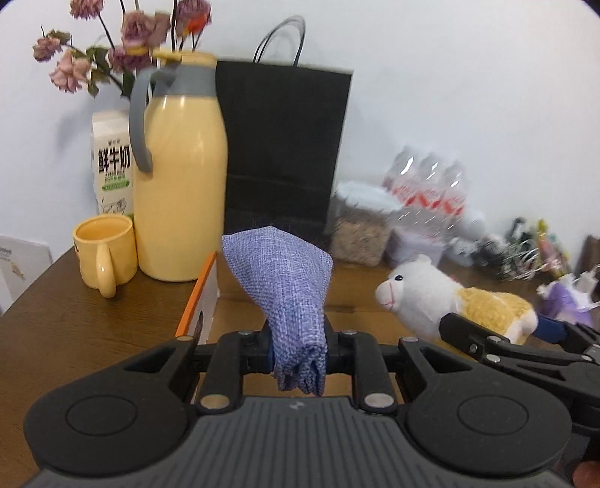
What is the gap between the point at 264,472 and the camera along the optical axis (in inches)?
1.52

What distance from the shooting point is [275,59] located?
1.505 ft

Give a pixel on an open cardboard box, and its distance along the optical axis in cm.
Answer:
(203,300), 27.0 cm

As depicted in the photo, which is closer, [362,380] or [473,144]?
[362,380]

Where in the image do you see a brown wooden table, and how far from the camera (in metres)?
(75,319), 0.262 metres

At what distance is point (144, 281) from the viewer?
36.2 centimetres

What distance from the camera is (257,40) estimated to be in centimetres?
43.8

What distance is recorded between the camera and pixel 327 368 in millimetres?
99

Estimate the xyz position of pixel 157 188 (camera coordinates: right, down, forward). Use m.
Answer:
(-0.176, -0.078, 0.313)

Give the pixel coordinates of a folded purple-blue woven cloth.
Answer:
[289,285]

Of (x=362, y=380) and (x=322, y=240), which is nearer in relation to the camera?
(x=362, y=380)

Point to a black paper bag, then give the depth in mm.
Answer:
[281, 150], 444 mm

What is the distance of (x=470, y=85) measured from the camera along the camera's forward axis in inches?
18.48

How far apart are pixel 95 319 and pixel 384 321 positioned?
382mm

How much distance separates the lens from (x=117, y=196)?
1.324 ft

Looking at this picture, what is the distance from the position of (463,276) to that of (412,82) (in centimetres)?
43.3

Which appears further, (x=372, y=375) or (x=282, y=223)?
(x=282, y=223)

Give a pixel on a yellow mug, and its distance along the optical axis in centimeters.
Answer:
(107, 252), 29.1 centimeters

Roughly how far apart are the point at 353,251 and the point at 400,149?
0.832 ft

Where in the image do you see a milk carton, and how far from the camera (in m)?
[113, 161], 0.374 m

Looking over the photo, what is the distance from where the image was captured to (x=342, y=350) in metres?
0.100

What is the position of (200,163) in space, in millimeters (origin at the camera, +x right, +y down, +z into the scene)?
(-123, -109, 327)

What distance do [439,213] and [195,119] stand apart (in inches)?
20.05
